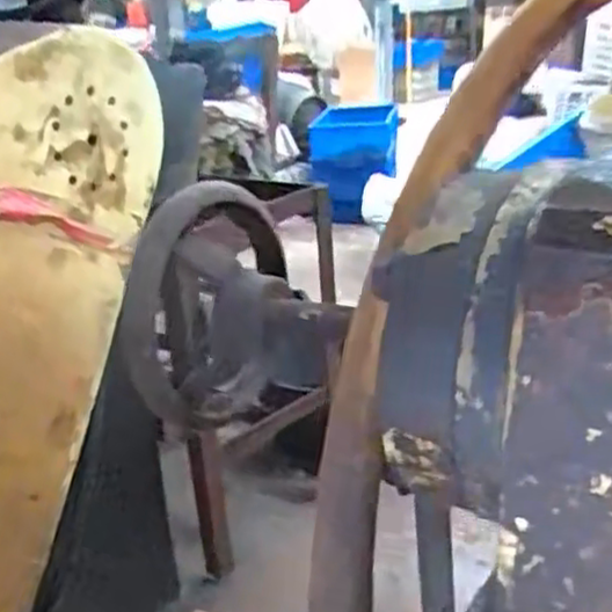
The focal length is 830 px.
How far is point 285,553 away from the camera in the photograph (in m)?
1.650

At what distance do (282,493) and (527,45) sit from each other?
1.448 metres

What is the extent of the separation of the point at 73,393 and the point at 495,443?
77.2cm

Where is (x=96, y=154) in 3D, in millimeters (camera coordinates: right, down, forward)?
(-234, -166, 938)

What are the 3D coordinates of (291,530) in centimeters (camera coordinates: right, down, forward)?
(-3.0, 46.3, 166.2)

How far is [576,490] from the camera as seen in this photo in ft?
0.832

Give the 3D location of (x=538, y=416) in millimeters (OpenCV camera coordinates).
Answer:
(71, 34, 254)

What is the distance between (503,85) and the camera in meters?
0.334

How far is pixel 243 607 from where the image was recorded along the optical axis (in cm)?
160.8

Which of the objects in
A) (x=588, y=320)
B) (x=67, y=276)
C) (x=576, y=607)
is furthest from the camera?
(x=67, y=276)

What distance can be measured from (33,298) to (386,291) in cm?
67.0

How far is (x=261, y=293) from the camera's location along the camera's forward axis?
0.380 metres

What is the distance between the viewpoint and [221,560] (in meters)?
1.510

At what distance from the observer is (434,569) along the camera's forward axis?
696mm

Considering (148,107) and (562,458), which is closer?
(562,458)

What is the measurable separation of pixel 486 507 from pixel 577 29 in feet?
0.614

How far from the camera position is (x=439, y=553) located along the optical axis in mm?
689

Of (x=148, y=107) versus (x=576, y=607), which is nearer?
(x=576, y=607)

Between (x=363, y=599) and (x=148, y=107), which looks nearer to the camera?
(x=363, y=599)

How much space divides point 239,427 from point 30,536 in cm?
58.5

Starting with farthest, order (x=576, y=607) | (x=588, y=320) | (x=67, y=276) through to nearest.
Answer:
(x=67, y=276) > (x=576, y=607) > (x=588, y=320)

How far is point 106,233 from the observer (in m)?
0.957

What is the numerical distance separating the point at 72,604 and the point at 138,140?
2.292ft
